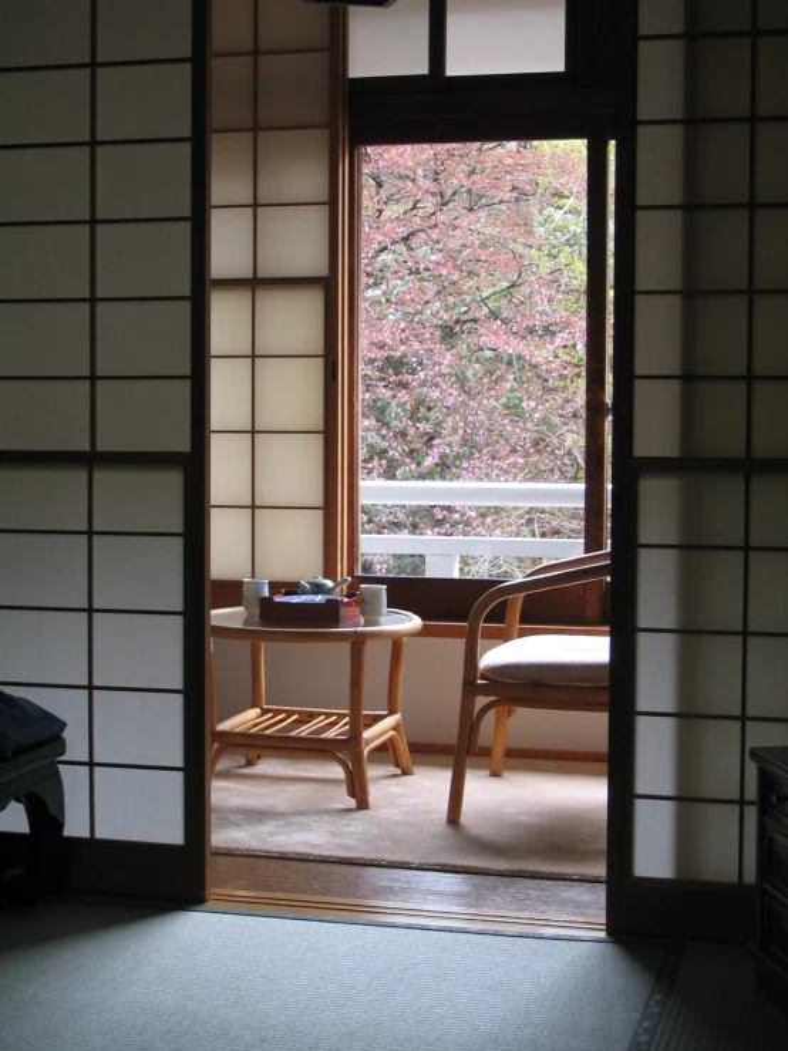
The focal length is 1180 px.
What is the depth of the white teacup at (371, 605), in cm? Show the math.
Edge pixels: (372, 584), (372, 625)
True span ≈ 13.4 cm
Span in the image = 625 − 584 = 41 px
Depth = focal length × true span / span in the image = 1180 × 13.4 / 41 = 385.7 cm
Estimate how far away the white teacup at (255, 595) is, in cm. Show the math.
Edge pixels: (255, 578), (255, 618)
True span ≈ 13.1 cm
Span in the image = 618 − 578 = 40 px
Depth = focal length × true span / span in the image = 1180 × 13.1 / 40 = 386.4 cm
